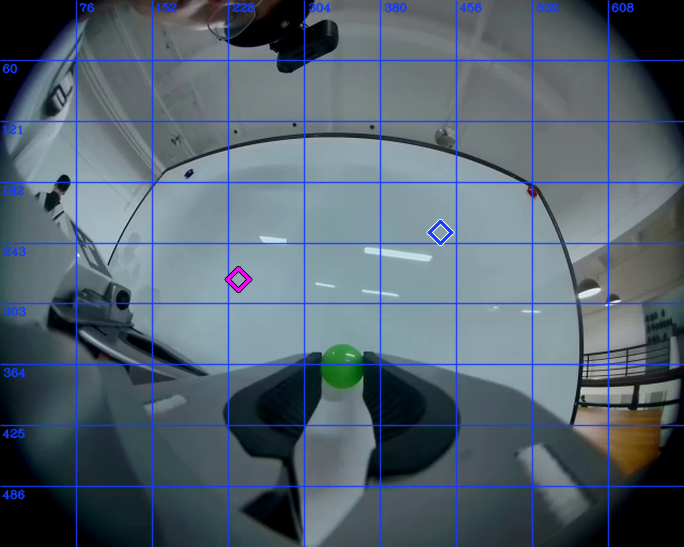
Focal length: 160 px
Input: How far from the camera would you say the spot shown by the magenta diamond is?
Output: About 0.163 metres
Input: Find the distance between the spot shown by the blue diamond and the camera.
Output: About 0.175 metres
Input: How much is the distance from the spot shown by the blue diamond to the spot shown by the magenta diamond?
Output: About 0.241 metres
